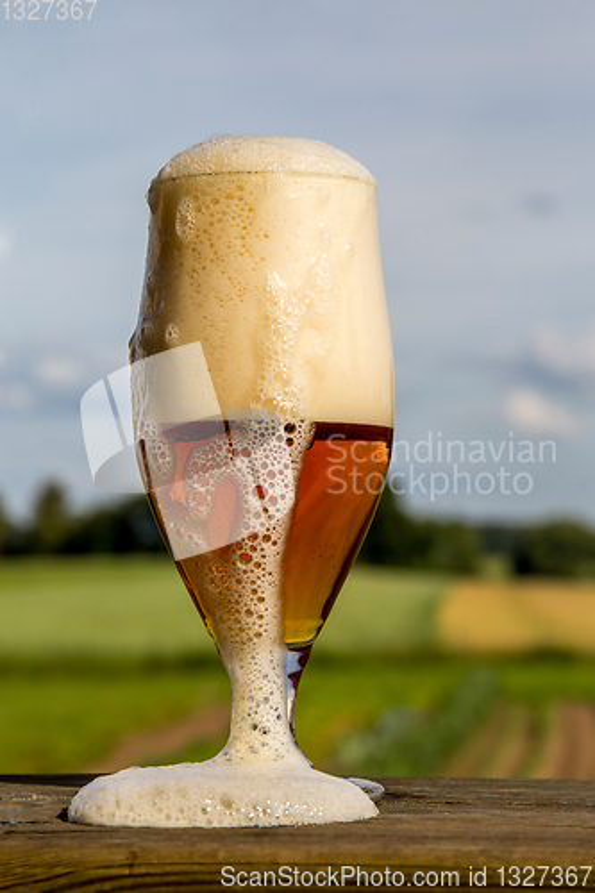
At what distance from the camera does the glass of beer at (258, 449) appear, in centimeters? 42.0 centimeters.
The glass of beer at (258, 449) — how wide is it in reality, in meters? 0.067 meters.
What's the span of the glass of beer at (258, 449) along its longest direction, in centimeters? 18.5 centimeters.
